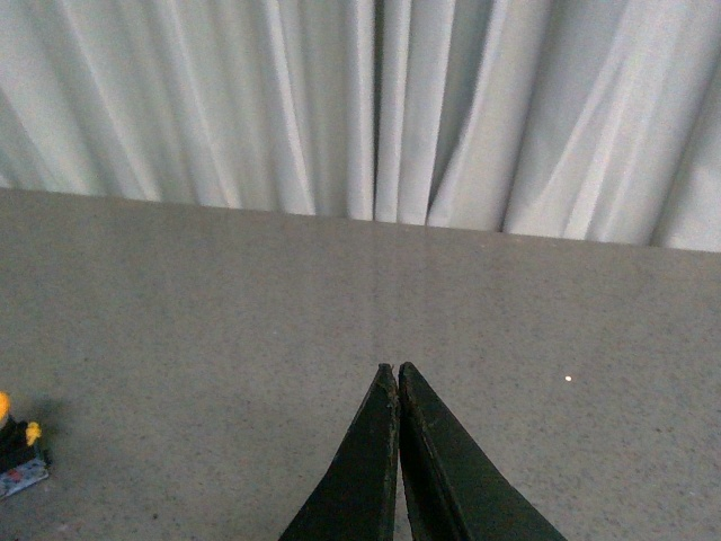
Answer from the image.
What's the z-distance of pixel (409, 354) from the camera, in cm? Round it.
43 cm
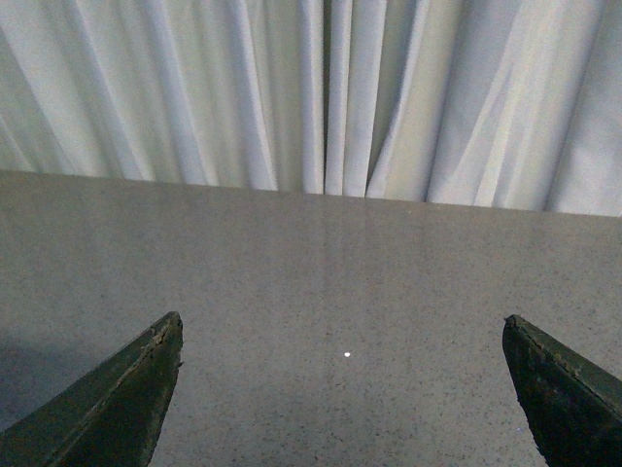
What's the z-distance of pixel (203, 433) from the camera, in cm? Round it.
32 cm
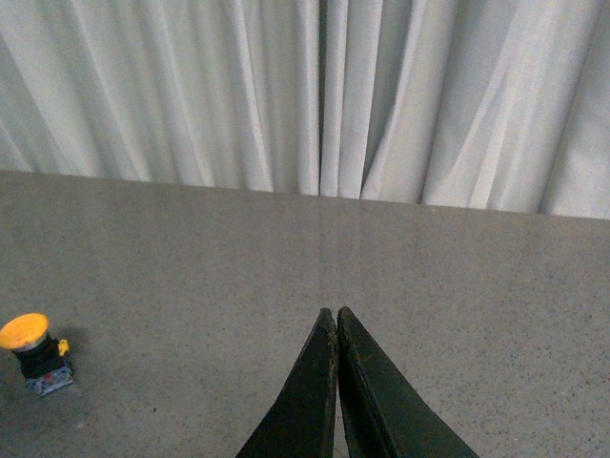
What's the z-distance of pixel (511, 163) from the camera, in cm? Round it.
58 cm
